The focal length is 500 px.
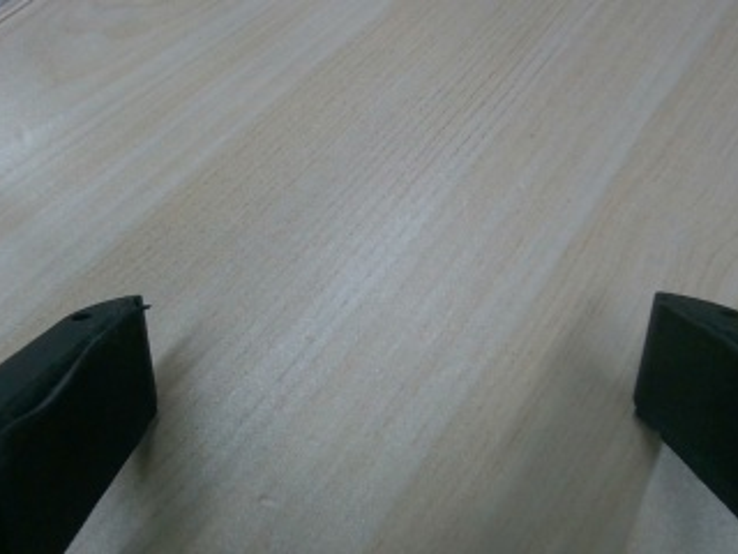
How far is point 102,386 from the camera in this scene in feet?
0.228

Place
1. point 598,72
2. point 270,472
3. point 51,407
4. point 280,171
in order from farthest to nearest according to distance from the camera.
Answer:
point 598,72, point 280,171, point 270,472, point 51,407

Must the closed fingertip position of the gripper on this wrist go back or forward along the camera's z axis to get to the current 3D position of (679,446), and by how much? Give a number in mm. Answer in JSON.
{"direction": "back", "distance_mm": 33}

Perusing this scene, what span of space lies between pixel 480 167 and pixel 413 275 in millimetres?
37

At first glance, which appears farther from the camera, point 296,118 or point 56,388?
point 296,118

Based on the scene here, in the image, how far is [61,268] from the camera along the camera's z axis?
0.113 meters

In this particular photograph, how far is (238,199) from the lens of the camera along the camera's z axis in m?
0.123

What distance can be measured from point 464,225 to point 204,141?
0.233 feet

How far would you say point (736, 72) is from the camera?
15.0cm

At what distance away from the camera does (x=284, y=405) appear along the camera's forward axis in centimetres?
10.2

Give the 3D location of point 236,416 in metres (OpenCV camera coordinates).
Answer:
(-0.027, 0.028, 0.100)

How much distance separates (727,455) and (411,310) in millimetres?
60

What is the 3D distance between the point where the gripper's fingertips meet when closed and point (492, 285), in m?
0.023

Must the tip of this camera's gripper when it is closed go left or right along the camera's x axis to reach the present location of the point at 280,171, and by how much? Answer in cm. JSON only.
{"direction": "left", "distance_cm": 2.9}

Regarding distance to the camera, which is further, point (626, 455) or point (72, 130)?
point (72, 130)

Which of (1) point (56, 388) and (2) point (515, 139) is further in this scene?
(2) point (515, 139)

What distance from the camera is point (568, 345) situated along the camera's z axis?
0.110m

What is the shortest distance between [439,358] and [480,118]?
2.75 inches

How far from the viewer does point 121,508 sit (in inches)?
3.63

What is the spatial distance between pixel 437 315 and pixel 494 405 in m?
0.022

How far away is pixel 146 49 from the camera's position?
0.145 m

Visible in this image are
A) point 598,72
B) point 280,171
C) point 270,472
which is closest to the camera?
point 270,472

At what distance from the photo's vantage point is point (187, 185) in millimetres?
124

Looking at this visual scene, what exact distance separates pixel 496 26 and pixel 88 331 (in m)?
0.144

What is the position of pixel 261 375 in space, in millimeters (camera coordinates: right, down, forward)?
(-22, 21, 104)

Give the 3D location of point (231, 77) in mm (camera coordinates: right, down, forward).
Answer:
(-39, -57, 142)

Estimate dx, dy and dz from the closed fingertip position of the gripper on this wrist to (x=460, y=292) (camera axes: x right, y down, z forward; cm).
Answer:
(1.4, -0.4, 0.1)
